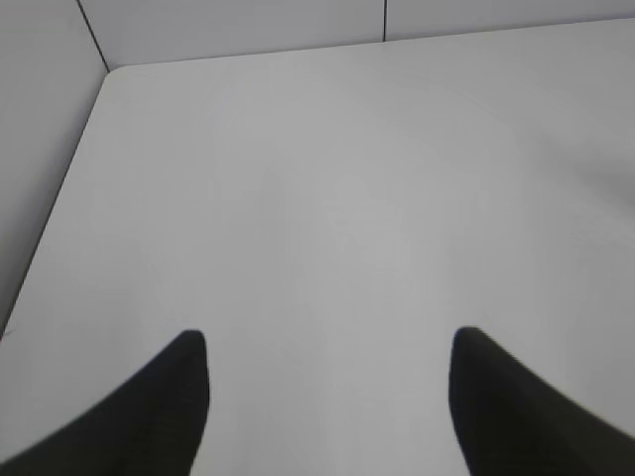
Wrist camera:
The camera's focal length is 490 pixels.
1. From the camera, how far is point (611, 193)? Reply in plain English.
Point (611, 193) sits about 47.5cm away.
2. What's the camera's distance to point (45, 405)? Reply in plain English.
38.3cm, roughly.
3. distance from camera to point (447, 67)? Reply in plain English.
I'd estimate 64.2cm.
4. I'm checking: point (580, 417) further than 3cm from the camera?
yep
